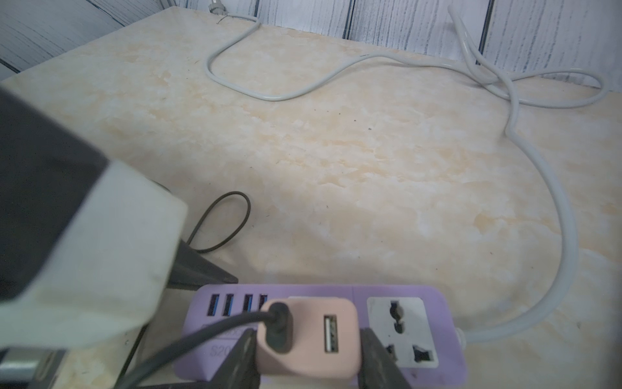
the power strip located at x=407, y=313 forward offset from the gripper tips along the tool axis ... 1.6cm
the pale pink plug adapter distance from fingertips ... 2.5cm
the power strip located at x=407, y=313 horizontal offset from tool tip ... Right 5.1cm
